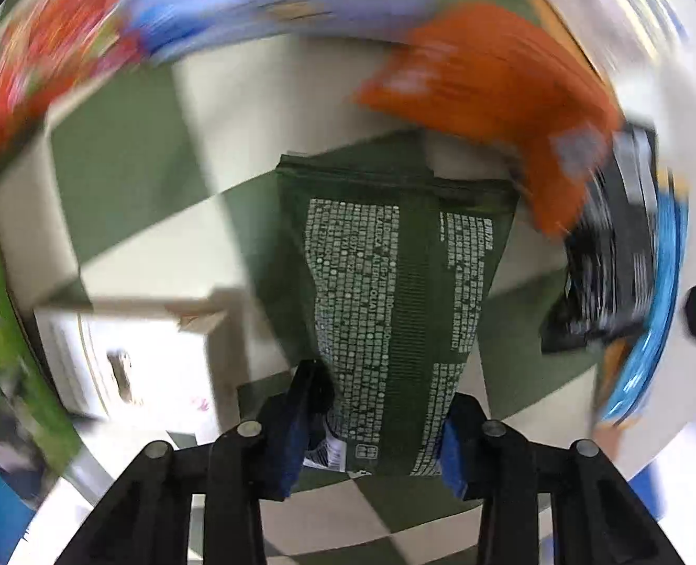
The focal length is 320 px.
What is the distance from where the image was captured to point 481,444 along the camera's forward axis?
6.6 cm

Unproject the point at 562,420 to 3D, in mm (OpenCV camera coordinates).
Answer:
(110, 73, 127)

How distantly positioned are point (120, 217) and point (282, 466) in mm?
106

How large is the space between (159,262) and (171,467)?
75 millimetres

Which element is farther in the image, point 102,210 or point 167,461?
point 102,210

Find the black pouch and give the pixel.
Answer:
(612, 252)

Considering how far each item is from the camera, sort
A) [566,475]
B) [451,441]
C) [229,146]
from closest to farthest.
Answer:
1. [566,475]
2. [451,441]
3. [229,146]

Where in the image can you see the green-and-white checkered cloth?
(120, 189)

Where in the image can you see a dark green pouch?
(397,284)

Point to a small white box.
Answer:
(120, 356)

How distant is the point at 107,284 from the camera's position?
10.6cm

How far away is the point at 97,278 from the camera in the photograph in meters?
0.10

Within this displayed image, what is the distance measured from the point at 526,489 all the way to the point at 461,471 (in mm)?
16

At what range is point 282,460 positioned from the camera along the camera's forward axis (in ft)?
0.21

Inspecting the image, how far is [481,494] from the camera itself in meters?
0.05

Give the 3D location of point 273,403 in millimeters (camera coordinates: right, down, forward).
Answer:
(-22, 34, 85)

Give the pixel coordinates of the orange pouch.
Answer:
(497, 84)

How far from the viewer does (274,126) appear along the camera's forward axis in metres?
0.10

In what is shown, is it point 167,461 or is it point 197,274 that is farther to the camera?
point 197,274

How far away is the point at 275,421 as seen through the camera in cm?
7.7

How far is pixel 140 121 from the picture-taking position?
0.302 ft

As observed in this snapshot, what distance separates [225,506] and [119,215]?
109mm
